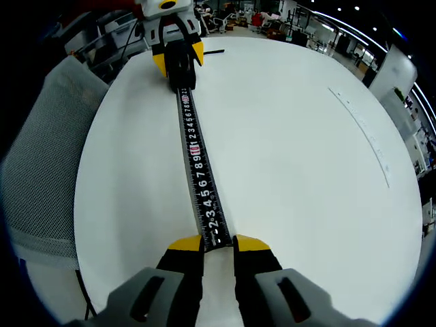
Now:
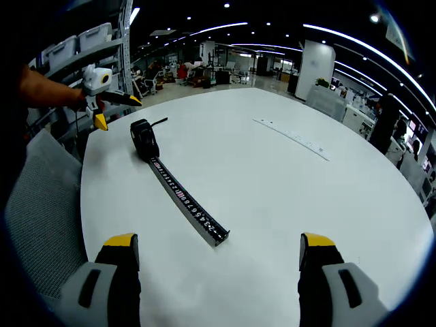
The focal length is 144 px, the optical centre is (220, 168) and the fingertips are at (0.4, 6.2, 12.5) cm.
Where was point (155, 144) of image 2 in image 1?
[192, 72]
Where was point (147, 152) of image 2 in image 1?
[179, 80]
